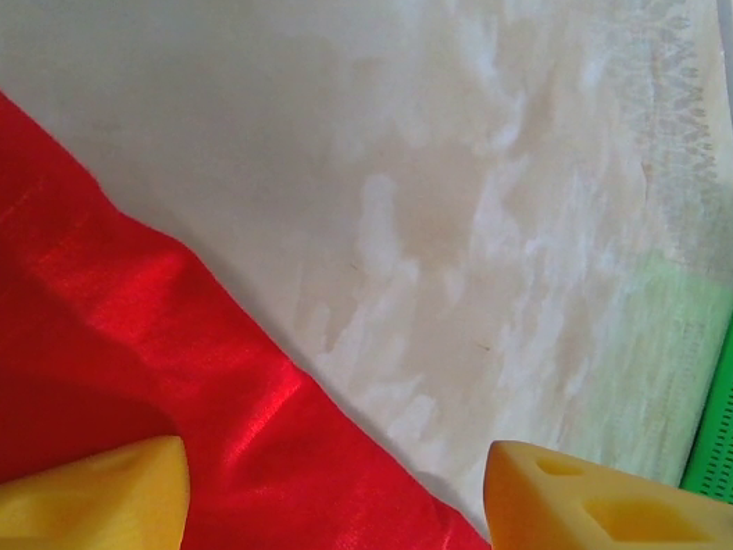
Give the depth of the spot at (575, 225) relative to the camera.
about 9 inches
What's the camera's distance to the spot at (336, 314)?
about 5 inches
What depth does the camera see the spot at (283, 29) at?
about 4 inches
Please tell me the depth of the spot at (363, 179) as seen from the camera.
about 5 inches
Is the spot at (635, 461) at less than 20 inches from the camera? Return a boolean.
true
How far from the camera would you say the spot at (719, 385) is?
about 23 inches
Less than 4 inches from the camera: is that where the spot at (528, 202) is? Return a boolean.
false
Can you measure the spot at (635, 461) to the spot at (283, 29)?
about 16 inches
